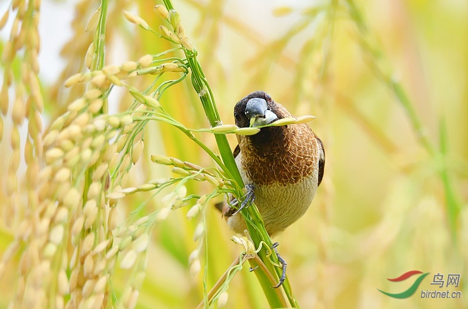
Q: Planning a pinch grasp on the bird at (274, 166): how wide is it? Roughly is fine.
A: To fit around the bird at (274, 166), the fingers should spread 4 cm.
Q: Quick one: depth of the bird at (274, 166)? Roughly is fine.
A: From the lens, the bird at (274, 166) is about 35 cm away.
